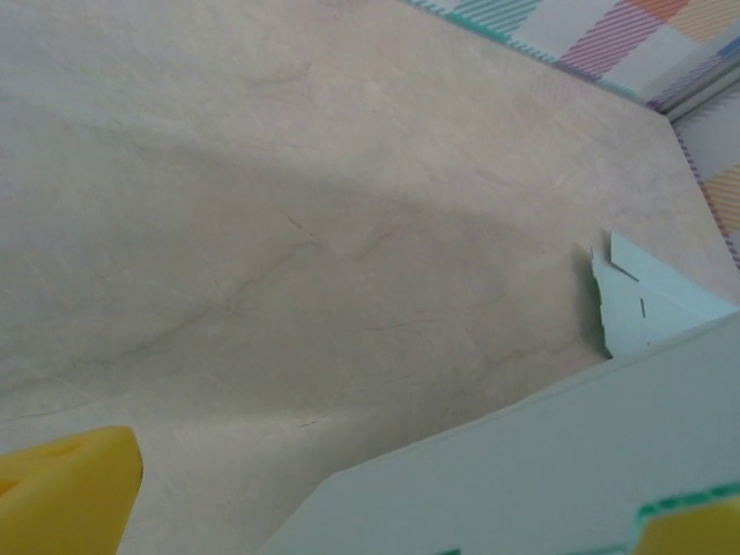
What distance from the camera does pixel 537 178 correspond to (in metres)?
0.420

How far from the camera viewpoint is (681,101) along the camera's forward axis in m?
0.666

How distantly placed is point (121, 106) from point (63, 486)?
232 millimetres

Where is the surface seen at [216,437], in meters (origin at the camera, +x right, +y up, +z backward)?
(-0.067, -0.072, -0.206)

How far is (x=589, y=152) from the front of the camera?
0.492m

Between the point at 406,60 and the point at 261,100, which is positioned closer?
the point at 261,100

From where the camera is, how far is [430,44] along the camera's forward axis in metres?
0.420

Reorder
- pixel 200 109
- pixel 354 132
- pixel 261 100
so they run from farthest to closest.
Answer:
1. pixel 354 132
2. pixel 261 100
3. pixel 200 109

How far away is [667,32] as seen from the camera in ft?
1.834

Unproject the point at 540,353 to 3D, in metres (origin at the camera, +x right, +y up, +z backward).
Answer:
(0.130, -0.054, -0.331)

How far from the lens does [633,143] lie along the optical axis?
21.94 inches

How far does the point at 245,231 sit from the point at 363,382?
4.20 inches

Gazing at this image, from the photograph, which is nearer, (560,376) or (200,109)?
(200,109)

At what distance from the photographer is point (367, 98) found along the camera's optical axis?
34.7cm

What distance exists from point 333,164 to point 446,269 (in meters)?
0.106

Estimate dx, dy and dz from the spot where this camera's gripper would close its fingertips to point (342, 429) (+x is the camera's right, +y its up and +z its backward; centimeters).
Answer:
(-1.2, -4.3, -14.4)

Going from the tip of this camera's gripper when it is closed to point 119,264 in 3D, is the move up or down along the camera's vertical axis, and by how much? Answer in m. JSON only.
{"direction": "up", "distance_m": 0.042}

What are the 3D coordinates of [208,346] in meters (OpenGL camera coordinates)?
(-0.075, -0.033, -0.220)

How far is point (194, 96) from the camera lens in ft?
0.894

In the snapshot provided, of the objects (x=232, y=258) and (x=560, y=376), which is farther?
(x=560, y=376)

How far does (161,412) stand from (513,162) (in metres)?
0.352

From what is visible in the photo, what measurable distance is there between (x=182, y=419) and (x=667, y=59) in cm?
72.6

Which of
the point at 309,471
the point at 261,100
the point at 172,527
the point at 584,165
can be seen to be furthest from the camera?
the point at 584,165

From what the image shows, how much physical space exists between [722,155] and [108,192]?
781 mm

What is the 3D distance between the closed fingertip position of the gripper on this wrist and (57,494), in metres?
0.054

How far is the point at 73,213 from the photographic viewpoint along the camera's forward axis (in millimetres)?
214

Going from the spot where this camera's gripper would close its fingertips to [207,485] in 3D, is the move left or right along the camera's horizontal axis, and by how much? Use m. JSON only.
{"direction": "left", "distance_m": 0.069}
